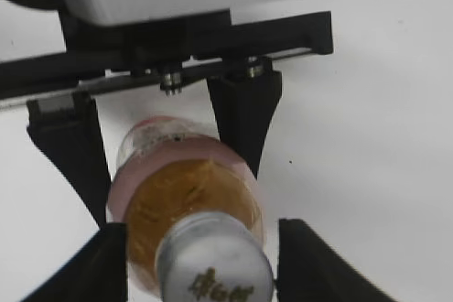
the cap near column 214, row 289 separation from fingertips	2.1 cm.
